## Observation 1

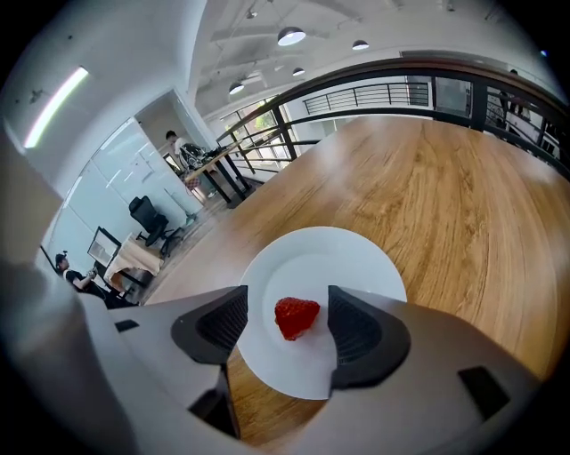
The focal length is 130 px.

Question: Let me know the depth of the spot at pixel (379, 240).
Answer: 13.5 cm.

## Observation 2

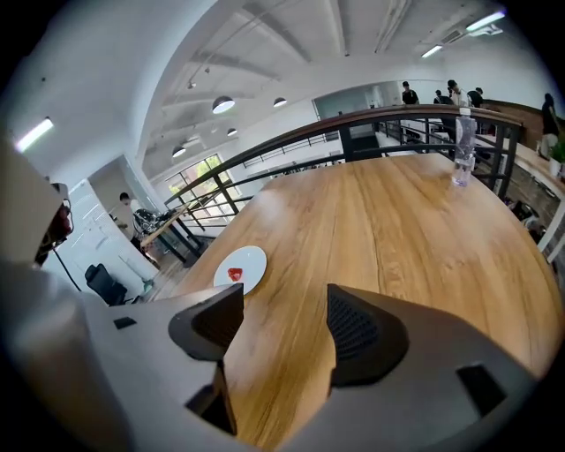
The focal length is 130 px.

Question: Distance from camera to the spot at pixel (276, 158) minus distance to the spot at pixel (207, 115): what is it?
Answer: 211.6 cm.

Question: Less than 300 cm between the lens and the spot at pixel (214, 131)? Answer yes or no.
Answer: No.

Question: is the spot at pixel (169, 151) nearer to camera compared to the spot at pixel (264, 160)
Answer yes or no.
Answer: Yes.

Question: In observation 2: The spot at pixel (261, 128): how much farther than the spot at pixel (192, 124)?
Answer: 147.4 cm.

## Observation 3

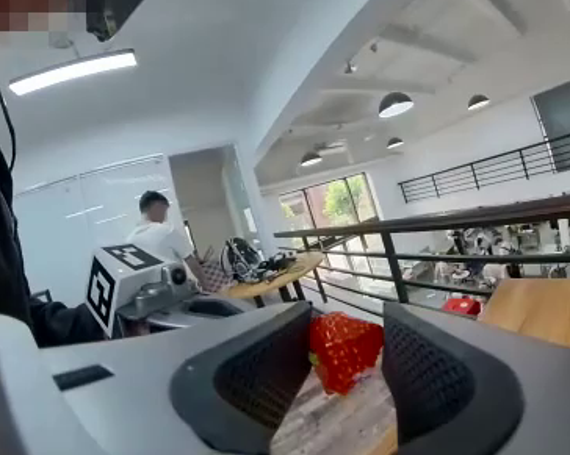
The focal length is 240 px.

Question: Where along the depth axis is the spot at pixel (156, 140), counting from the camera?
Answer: 255.0 cm.

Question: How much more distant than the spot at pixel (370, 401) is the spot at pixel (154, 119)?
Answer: 142.8 cm.

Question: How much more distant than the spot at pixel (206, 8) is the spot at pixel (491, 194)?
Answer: 231.7 cm.

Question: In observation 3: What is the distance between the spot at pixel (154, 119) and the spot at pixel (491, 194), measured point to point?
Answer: 638.6 cm.

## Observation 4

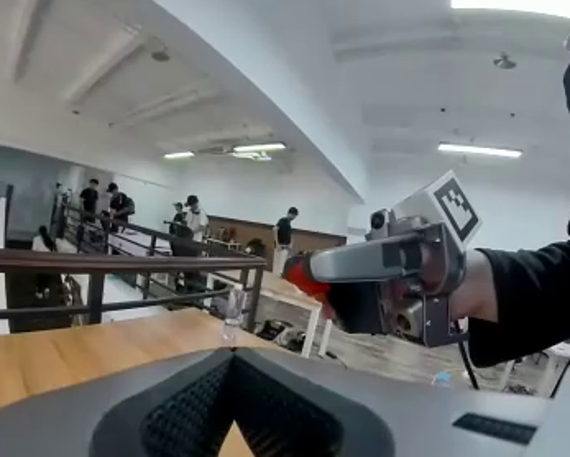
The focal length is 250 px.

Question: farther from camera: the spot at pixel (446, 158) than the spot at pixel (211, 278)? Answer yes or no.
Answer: Yes.

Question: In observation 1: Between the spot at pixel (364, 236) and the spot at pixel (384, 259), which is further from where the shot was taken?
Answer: The spot at pixel (364, 236).

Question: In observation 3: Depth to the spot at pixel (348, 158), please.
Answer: 560.0 cm.

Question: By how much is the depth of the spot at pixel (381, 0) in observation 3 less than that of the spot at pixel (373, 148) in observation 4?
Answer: 352.0 cm.

